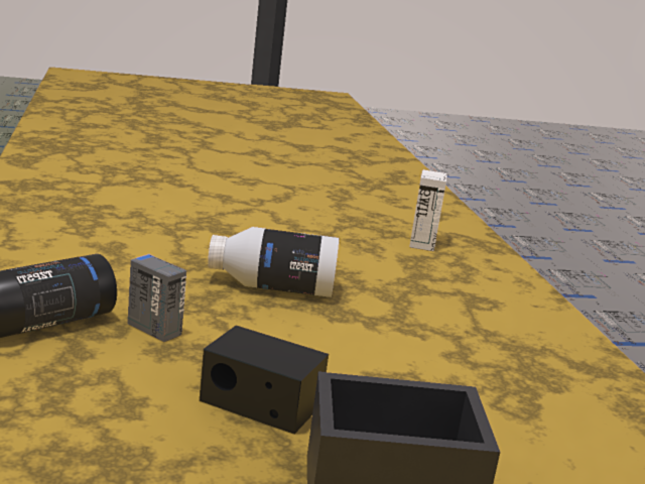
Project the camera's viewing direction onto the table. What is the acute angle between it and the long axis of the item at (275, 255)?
90 deg
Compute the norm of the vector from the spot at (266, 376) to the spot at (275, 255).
206 mm
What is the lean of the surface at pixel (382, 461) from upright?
0 deg
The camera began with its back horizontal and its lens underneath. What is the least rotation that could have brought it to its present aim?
70 deg
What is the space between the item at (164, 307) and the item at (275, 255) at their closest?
87 mm
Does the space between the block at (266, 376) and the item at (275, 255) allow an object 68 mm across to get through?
Yep
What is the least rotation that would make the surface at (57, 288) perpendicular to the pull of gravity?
57 deg
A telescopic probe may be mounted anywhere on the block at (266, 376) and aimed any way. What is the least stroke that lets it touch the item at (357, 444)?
25 mm
